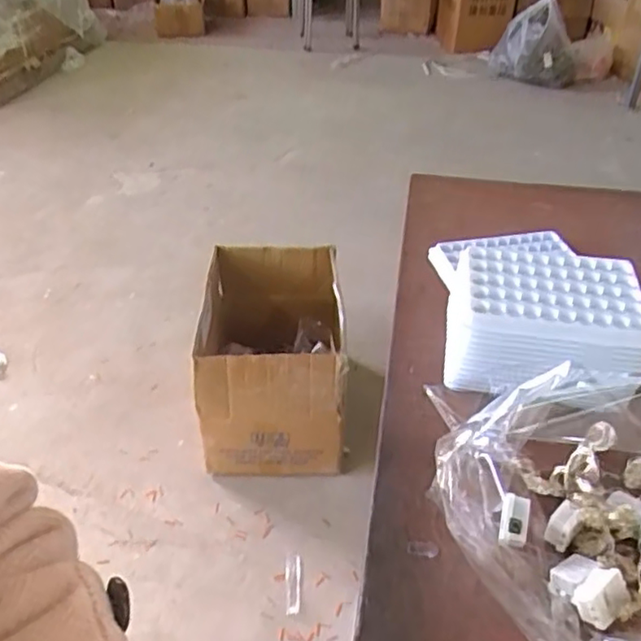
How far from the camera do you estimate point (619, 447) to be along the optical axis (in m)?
0.422

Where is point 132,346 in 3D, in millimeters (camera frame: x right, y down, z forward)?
(-500, 68, 1680)

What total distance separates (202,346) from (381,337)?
2.197ft

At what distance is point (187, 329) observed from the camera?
5.360 feet

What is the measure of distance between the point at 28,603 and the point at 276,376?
85.3cm

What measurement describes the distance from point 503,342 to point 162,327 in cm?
136.1

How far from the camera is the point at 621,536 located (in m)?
0.363

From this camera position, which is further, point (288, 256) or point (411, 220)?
point (288, 256)

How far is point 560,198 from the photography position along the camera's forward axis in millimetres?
719

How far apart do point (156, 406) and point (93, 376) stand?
0.642 ft

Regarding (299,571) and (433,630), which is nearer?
(433,630)

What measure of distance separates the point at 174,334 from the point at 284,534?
66.5 centimetres

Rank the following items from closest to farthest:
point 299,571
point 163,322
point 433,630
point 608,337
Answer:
point 433,630
point 608,337
point 299,571
point 163,322

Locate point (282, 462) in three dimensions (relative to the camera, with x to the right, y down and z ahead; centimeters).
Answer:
(-7.5, 28.0, 125.0)

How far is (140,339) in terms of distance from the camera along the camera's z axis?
67.04 inches

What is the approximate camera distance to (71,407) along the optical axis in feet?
4.703

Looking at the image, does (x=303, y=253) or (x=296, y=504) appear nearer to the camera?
(x=296, y=504)

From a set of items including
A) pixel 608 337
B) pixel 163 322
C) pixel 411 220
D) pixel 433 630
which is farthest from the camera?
pixel 163 322

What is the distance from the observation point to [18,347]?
1587 millimetres

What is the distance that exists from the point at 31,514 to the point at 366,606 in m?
0.184

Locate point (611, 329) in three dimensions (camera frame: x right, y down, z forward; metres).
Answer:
(0.194, 0.006, 0.422)

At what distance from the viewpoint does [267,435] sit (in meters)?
1.188

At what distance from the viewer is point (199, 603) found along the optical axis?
1081mm
